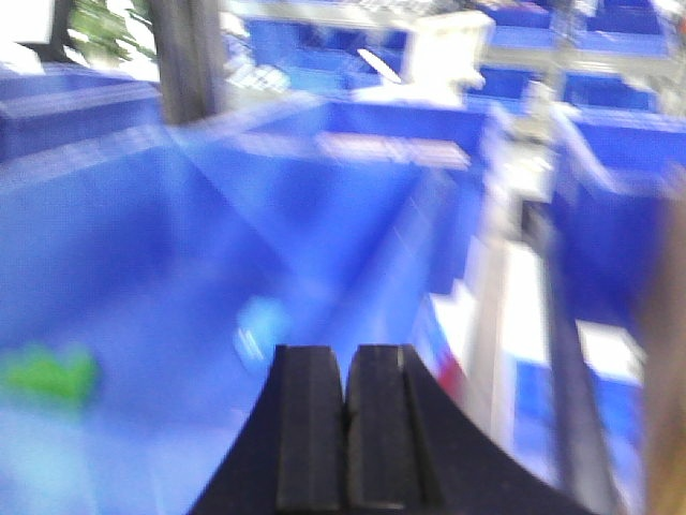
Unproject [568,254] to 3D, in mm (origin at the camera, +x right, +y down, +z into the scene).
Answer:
(251, 17, 594)

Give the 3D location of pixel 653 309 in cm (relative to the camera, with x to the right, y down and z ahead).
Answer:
(27.0, 6.1, 46.6)

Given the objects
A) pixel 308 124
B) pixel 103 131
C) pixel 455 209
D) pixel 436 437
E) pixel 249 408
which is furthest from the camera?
pixel 308 124

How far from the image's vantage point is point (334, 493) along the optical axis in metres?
0.076

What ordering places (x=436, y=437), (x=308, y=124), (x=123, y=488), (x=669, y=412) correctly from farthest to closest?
(x=308, y=124), (x=669, y=412), (x=123, y=488), (x=436, y=437)

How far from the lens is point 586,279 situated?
1.833ft

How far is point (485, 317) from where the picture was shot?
0.556m

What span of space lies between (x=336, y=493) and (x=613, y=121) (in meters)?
0.893

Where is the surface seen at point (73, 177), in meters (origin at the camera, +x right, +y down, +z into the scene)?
(-0.236, -0.054, 0.469)

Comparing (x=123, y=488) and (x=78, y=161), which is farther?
(x=78, y=161)

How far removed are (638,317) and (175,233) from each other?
1.651 feet

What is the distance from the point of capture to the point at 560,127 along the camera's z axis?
0.748m

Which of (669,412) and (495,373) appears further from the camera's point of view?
(495,373)

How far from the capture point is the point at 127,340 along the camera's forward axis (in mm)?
491

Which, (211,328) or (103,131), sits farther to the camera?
(103,131)

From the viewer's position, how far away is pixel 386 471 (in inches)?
3.21

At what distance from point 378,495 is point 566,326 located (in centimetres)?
49.7

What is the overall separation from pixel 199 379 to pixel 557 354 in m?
0.316

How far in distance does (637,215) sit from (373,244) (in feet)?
0.834

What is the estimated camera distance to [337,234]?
574 millimetres

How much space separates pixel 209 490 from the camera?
2.90 inches

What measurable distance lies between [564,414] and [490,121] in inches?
23.80

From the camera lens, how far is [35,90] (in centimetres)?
100.3
